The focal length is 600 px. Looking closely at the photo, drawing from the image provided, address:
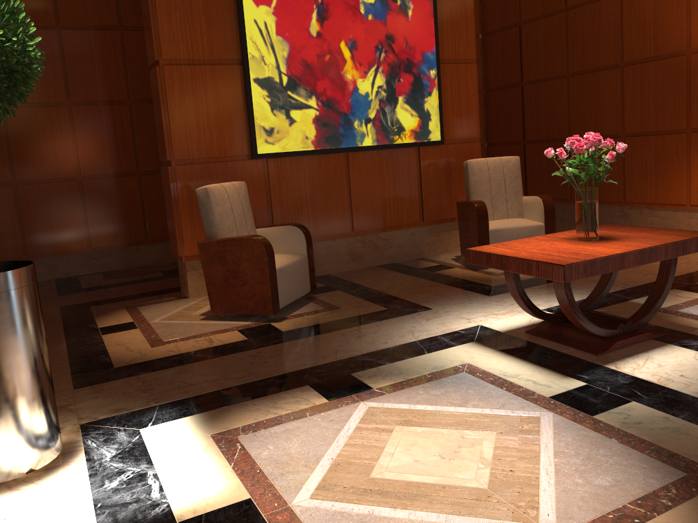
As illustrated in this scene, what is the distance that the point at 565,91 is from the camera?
7.70m

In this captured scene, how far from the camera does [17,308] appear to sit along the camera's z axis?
89.4 inches

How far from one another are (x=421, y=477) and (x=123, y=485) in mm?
1071

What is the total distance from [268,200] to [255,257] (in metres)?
1.25

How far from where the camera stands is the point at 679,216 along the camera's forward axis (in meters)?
6.59

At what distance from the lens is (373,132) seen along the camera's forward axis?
567 centimetres

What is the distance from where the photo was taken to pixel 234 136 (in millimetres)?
5131

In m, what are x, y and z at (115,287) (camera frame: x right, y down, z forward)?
(-2.26, 0.49, 5.86)

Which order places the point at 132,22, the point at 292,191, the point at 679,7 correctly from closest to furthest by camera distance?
1. the point at 292,191
2. the point at 679,7
3. the point at 132,22

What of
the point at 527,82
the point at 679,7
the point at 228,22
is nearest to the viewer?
the point at 228,22

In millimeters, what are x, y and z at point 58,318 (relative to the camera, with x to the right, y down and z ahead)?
(-2298, 642, 4786)

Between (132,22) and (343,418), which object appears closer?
(343,418)

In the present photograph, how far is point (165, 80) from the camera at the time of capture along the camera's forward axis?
15.9ft

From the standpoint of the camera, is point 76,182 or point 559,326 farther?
point 76,182

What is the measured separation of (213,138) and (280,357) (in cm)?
234

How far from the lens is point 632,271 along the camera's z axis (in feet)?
15.9

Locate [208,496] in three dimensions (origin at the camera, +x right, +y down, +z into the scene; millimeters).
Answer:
(-479, 884, 2056)

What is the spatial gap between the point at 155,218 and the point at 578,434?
5743 mm

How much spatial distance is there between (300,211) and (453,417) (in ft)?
10.6

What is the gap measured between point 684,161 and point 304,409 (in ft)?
18.1

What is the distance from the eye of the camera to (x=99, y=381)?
327 cm

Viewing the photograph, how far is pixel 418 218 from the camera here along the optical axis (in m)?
6.07

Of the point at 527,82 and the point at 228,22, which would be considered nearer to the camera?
the point at 228,22
